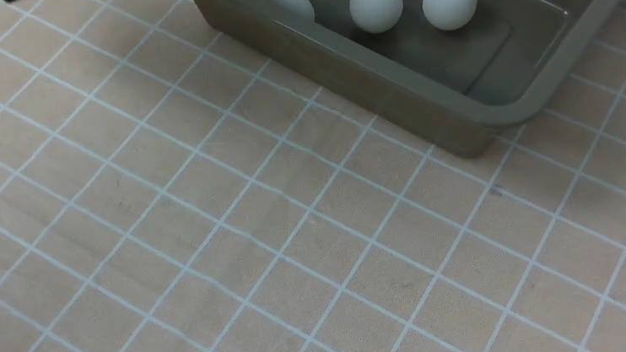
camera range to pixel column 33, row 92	0.574 meters
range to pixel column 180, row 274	0.491 meters
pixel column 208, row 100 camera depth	0.566 meters
